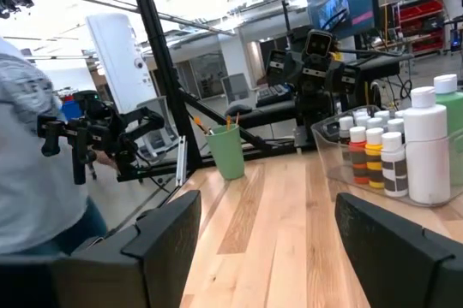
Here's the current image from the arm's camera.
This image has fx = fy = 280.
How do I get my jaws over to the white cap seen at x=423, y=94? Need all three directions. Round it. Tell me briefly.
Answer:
0.22 m right, 0.00 m up and 0.27 m forward, gripper frame.
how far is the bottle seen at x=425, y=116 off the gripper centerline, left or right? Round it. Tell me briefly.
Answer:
Something like 0.22 m right.
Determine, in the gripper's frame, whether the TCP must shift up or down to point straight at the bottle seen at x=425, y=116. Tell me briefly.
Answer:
Move the gripper down.
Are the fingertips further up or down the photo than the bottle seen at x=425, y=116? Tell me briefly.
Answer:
In the photo, the fingertips appear further down.
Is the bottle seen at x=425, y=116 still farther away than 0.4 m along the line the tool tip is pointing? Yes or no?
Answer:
No.
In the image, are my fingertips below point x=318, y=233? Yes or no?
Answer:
No.
